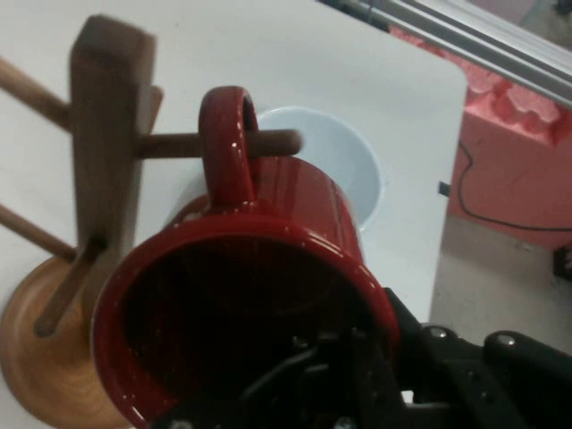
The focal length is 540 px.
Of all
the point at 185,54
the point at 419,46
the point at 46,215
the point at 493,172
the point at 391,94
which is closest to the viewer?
the point at 46,215

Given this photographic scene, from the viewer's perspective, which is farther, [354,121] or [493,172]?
[493,172]

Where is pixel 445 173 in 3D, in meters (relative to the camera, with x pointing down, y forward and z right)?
(-0.044, 0.600, 0.176)

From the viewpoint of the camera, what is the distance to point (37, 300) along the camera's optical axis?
0.405m

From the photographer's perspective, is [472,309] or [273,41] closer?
[273,41]

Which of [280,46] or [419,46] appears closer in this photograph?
[280,46]

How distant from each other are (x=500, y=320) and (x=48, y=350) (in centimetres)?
103.8

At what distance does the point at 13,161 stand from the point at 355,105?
1.151 ft

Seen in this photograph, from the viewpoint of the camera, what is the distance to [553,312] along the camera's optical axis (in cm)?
125.0

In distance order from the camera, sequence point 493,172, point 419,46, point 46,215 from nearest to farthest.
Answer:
point 46,215
point 419,46
point 493,172

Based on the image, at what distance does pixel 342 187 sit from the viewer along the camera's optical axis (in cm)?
51.0

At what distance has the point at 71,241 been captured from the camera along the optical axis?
1.468ft

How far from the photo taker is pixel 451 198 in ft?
4.128

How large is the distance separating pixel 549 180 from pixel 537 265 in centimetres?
27.0

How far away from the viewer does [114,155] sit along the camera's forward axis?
0.192m

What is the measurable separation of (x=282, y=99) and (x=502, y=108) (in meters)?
0.616

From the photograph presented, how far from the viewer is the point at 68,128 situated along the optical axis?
0.193 meters

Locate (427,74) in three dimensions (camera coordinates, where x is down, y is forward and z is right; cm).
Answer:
(-17.1, 66.8, 17.3)

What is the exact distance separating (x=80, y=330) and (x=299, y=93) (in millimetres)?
335

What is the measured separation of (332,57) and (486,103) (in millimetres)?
520

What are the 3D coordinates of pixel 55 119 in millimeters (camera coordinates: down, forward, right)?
(-33, 191, -81)

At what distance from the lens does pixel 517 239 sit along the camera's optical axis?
4.334 feet

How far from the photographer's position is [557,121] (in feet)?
3.448
